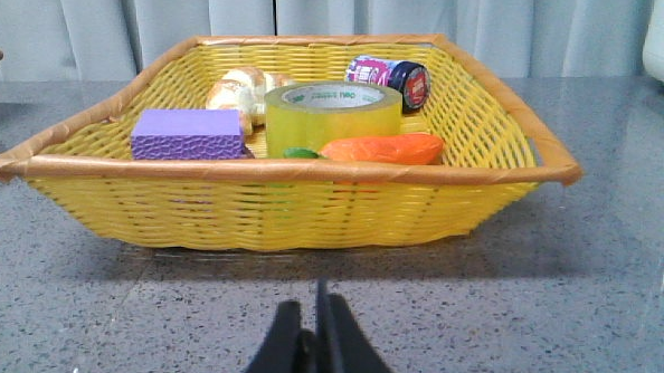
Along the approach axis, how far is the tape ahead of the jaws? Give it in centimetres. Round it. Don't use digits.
Twenty-nine centimetres.
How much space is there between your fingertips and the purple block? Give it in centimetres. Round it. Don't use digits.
Twenty-one centimetres.
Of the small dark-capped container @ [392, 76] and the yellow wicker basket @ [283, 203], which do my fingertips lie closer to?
The yellow wicker basket.
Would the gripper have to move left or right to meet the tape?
Right.
